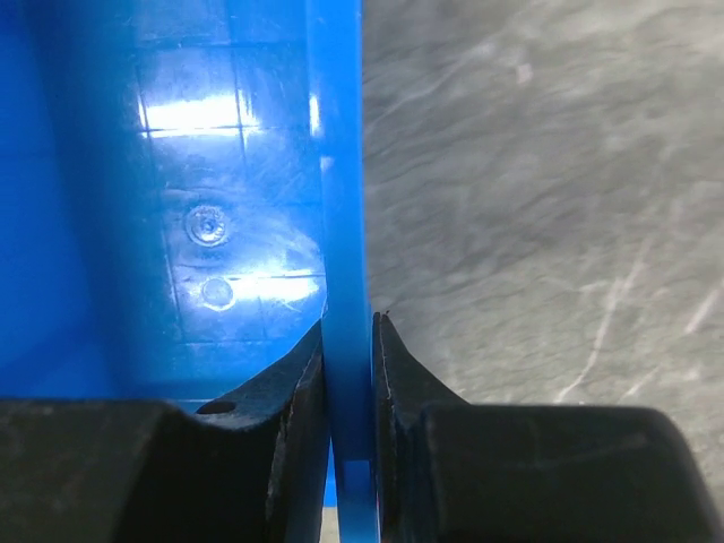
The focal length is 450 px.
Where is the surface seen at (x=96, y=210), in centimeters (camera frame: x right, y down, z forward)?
(-12.5, -2.7, 20.1)

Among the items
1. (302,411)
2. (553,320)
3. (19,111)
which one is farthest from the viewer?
(553,320)

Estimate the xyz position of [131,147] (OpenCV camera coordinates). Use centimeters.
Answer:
(-10.5, -5.4, 19.5)

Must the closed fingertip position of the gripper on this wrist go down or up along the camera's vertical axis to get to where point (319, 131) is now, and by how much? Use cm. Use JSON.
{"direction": "up", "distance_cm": 4.8}

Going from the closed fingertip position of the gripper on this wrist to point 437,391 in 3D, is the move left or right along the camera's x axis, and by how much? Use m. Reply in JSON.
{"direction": "right", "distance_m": 0.018}

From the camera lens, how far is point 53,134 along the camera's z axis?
190 millimetres

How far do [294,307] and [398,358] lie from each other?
124 mm

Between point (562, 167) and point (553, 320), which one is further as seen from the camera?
point (553, 320)

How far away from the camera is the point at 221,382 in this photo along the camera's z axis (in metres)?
0.23

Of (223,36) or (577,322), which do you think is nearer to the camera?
(223,36)

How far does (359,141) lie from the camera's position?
0.10 meters

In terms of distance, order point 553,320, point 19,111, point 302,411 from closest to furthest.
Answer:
point 302,411 → point 19,111 → point 553,320

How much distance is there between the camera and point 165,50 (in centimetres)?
18.3

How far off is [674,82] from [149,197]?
0.24 metres

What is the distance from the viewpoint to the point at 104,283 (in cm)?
21.1

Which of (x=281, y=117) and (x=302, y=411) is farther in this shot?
(x=281, y=117)

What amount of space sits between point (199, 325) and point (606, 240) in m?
0.20

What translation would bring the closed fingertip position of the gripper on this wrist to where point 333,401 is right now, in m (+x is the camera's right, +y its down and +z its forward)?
(-0.004, 0.014, -0.039)

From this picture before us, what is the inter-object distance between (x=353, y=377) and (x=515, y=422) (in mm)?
81

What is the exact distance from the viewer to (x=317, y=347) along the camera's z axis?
0.358 feet

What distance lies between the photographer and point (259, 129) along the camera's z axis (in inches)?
7.59

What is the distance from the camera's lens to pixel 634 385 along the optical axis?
236 millimetres

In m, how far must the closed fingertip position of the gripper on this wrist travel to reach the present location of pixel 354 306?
0.04

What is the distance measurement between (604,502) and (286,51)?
0.19 metres

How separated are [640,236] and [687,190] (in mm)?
29

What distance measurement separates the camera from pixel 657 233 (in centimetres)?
21.2

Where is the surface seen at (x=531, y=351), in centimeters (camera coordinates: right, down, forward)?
(8.3, 4.2, 22.9)
